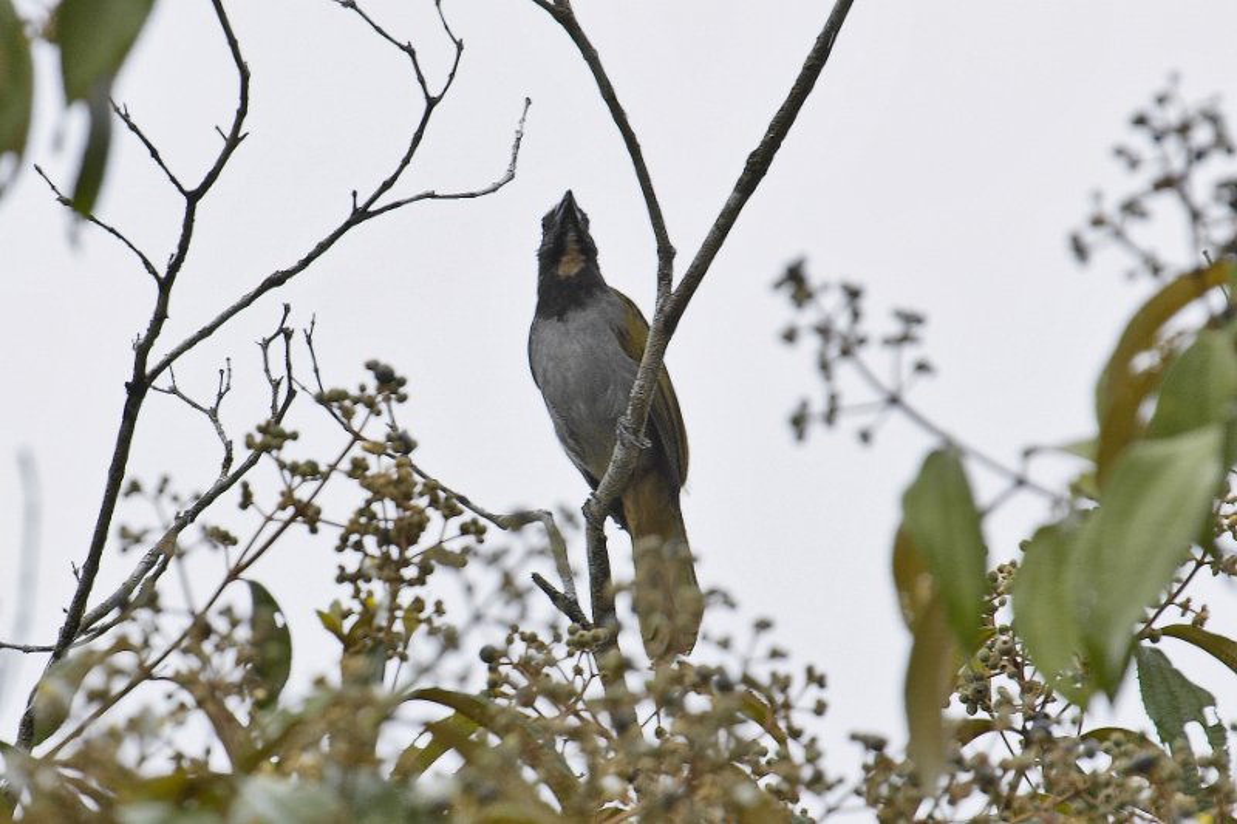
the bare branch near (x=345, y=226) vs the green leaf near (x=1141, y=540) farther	bare branch
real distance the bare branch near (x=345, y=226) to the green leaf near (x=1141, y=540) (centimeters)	57
